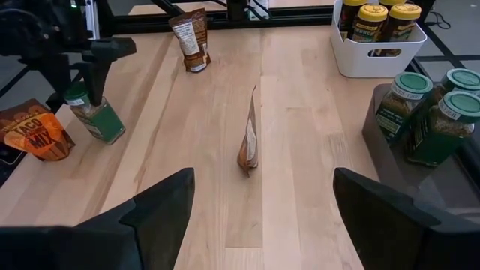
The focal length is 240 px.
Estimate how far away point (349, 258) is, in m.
0.29
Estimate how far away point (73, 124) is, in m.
0.47
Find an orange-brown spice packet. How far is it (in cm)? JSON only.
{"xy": [247, 157], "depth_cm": 34.0}
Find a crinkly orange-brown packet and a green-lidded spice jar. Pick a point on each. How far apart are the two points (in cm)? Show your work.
Crinkly orange-brown packet: pixel (32, 131), depth ≈ 36.2 cm
Green-lidded spice jar: pixel (99, 118), depth ≈ 38.6 cm
Gap in the image plane ≈ 9.0 cm
Depth gap = 38.6 - 36.2 = 2.4 cm
Total distance = sqrt(gap in the image plane^2 + depth gap^2) = sqrt(9.0^2 + 2.4^2) = 9.3 cm
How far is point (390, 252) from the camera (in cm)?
7.2
